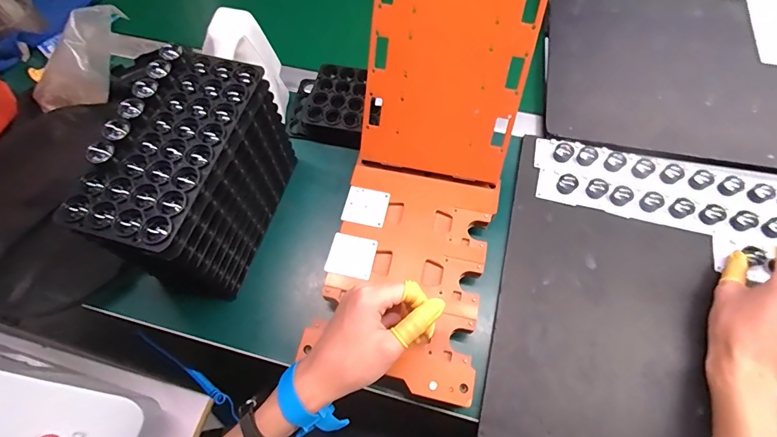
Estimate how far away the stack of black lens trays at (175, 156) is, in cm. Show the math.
Edge pixels: (254, 64), (160, 280)
True size ≈ 24.2 cm
Size in the image = √((254 - 160)² + (280 - 64)²) = 236 px
Focal length ≈ 390 px
Depth = focal length · true size / size in the image = 390 · 24.2 / 236 = 40.0 cm
